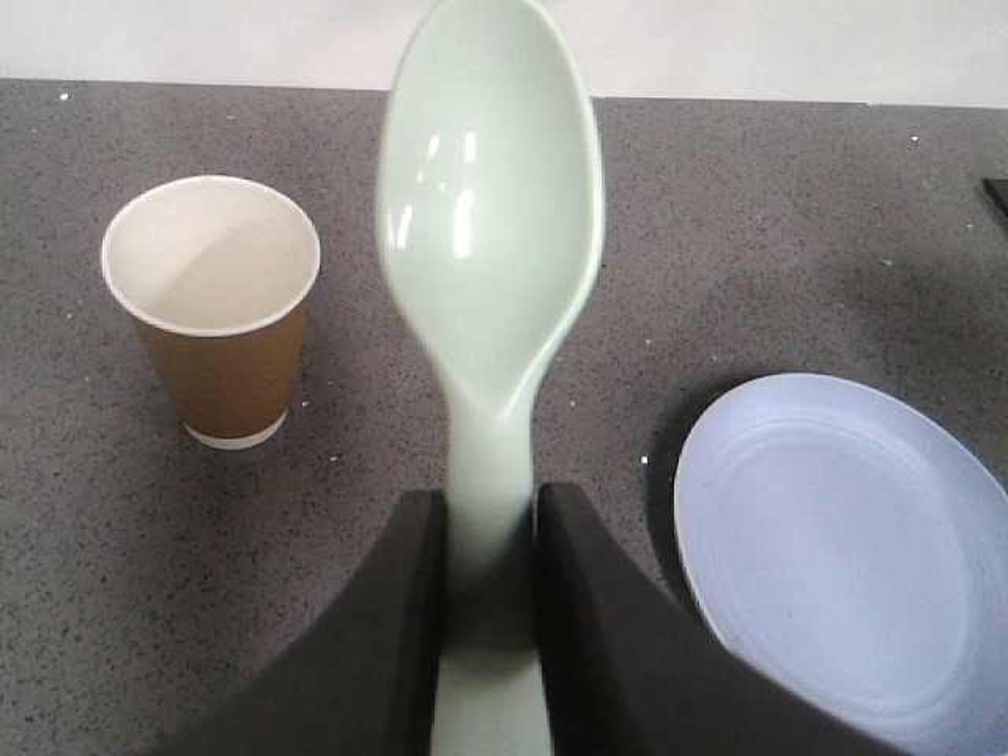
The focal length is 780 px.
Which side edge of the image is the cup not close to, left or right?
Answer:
right
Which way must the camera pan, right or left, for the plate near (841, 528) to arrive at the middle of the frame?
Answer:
right
